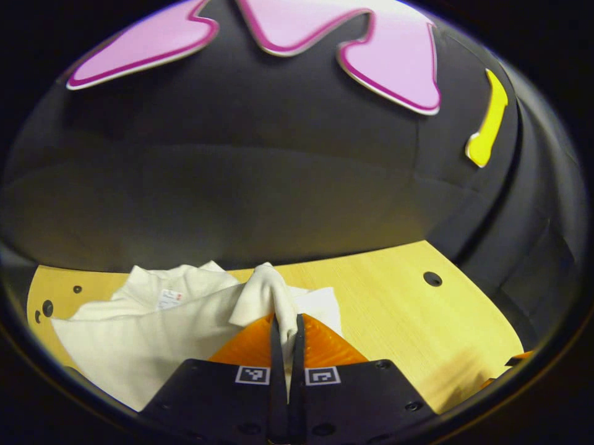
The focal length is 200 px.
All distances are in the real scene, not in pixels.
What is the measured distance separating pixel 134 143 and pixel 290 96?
12.9 centimetres

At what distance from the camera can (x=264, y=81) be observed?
10.6 centimetres

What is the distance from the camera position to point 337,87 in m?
0.121

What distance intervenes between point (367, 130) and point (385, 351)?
1.022 ft

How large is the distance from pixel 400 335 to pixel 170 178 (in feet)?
1.200

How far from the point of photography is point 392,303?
278 millimetres

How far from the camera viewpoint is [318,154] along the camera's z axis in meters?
0.171

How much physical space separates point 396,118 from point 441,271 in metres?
0.394

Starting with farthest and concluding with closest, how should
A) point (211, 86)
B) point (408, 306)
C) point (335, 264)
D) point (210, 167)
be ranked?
point (335, 264) → point (408, 306) → point (210, 167) → point (211, 86)

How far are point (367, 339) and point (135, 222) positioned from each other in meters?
0.340

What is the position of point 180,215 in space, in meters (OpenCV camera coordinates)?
(-0.119, -0.009, 0.179)

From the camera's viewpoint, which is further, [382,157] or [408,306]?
[408,306]

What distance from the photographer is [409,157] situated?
0.198 metres

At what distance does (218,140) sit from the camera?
0.134m

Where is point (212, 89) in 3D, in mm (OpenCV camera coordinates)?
(-57, -106, 99)

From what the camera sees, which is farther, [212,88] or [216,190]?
[216,190]

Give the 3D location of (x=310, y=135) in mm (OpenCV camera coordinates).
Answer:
(12, -83, 153)

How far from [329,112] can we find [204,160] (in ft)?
0.367

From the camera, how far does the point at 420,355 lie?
0.602 ft

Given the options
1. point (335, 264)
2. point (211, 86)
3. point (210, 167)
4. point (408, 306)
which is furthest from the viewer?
point (335, 264)

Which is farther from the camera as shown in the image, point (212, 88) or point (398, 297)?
point (398, 297)

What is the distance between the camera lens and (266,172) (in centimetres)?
17.2

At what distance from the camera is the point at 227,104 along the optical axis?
0.112 meters
